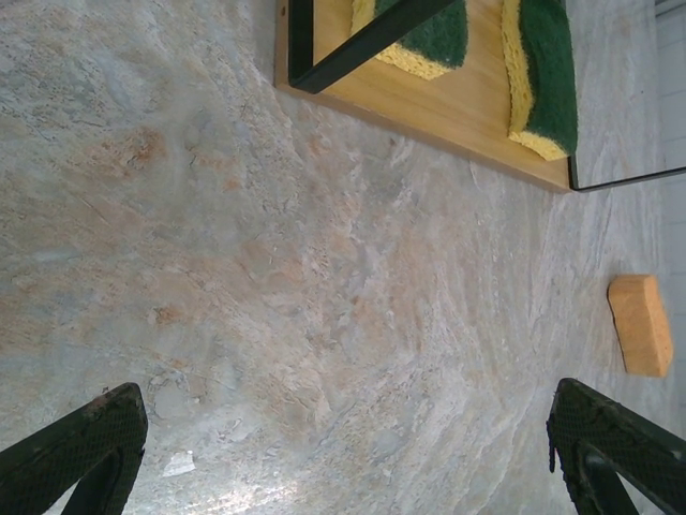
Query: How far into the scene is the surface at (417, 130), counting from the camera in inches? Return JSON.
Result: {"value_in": 9.4}
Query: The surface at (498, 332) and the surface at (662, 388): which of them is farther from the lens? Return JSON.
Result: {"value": "surface at (662, 388)"}
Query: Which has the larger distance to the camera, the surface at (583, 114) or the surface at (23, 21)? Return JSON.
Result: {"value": "surface at (583, 114)"}
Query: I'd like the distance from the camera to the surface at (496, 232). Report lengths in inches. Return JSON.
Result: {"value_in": 11.9}
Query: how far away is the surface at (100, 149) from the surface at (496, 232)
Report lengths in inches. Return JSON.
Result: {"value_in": 9.9}
